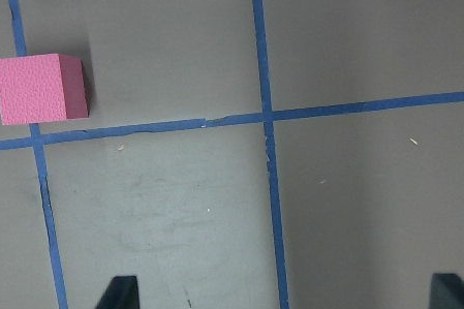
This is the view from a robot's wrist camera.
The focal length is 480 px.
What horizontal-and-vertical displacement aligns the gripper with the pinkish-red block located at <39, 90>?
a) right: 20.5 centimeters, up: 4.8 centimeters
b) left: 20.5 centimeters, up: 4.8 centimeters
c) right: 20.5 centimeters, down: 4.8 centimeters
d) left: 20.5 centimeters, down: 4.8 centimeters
b)
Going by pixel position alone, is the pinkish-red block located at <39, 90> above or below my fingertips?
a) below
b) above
b)
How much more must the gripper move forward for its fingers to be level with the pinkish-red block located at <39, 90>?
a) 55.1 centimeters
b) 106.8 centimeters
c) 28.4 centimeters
c)
